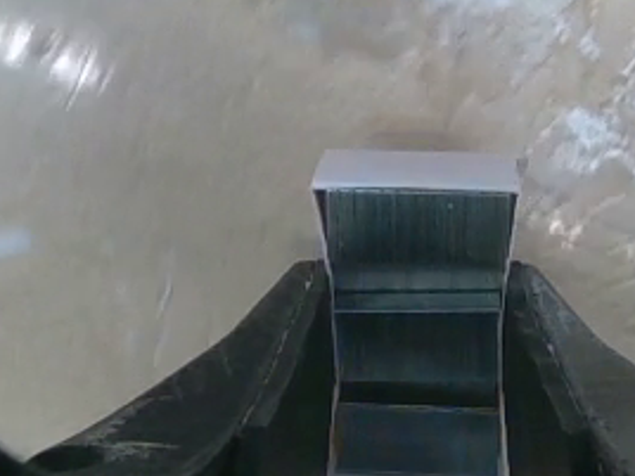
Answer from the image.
How far away does the surface at (136,126) sit from the point where this was shot in cm? A rough figure will do. Digits only. 16
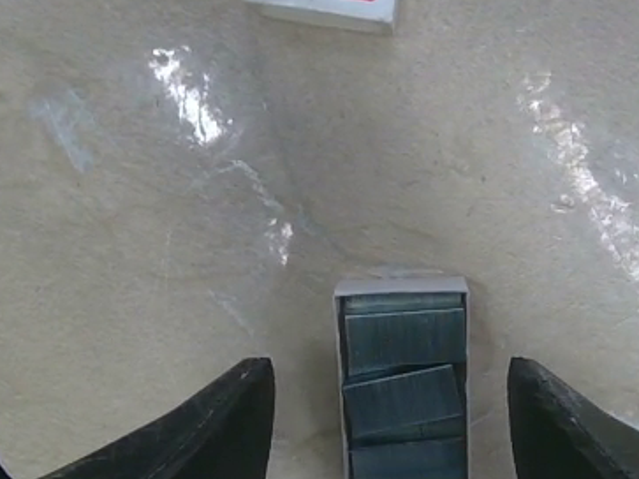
How far away does the surface at (391,103) sit from the point where this was shot in cm? A rough figure will do. Digits only. 16
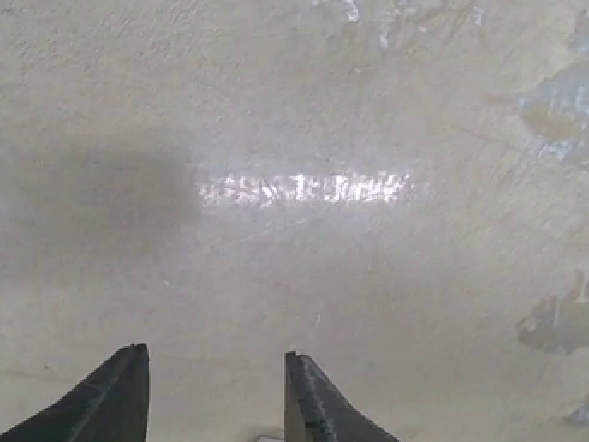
How far away does the surface at (11,396) sit from the point where this was shot in cm? A rough figure will do. Digits only. 19
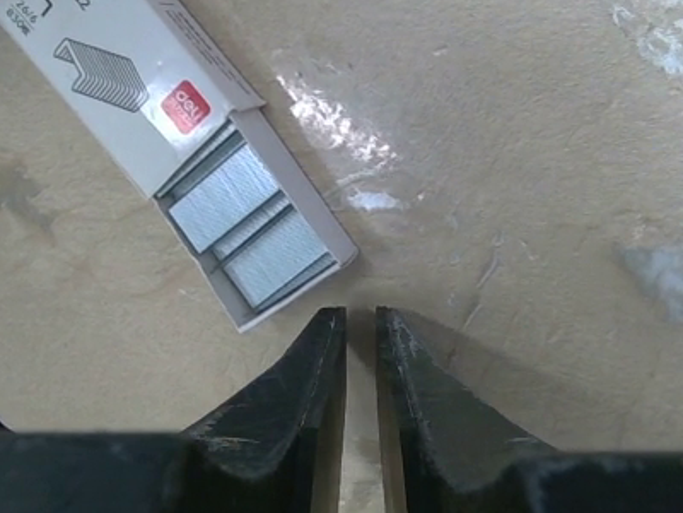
How far away does the surface at (19,185) sit from the point where this was shot in cm? A rough figure will do. Digits only. 18
